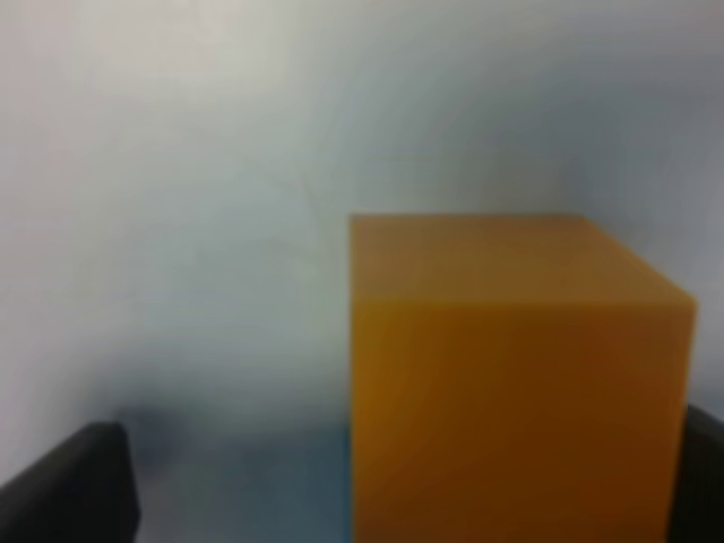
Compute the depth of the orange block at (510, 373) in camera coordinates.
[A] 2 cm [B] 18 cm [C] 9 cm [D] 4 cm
[C]
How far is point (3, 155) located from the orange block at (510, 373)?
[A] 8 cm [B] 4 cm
[A]
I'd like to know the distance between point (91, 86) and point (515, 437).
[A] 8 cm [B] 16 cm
[A]
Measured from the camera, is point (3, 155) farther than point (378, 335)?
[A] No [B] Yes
[B]
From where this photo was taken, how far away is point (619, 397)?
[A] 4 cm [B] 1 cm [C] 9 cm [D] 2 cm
[C]
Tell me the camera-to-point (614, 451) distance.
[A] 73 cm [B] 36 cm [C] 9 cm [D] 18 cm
[C]
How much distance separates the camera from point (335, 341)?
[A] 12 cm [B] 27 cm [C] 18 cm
[A]
